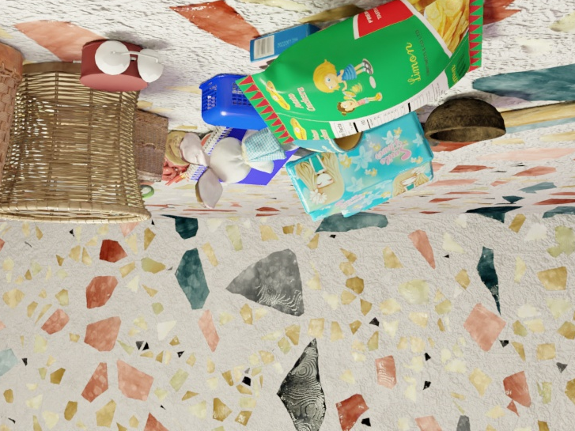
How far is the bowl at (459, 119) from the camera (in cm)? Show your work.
Edges: (423, 128), (502, 116)
True size: about 12.3 cm
Size in pixels = sqrt((502 - 423)^2 + (128 - 116)^2) = 80 px
Focal length: about 730 px
Depth = focal length * true size / size in pixels = 730 * 12.3 / 80 = 112.2 cm
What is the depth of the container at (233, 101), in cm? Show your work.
Edges: (203, 120), (263, 120)
True size: about 8.7 cm
Size in pixels = 263 - 203 = 60 px
Depth = focal length * true size / size in pixels = 730 * 8.7 / 60 = 105.8 cm
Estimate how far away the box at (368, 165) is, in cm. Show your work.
Edges: (299, 198), (429, 144)
True size: about 23.4 cm
Size in pixels = sqrt((429 - 299)^2 + (198 - 144)^2) = 141 px
Depth = focal length * true size / size in pixels = 730 * 23.4 / 141 = 121.1 cm
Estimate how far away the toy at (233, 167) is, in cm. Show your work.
Edges: (178, 148), (298, 148)
True size: about 20.2 cm
Size in pixels = 298 - 178 = 120 px
Depth = focal length * true size / size in pixels = 730 * 20.2 / 120 = 122.9 cm
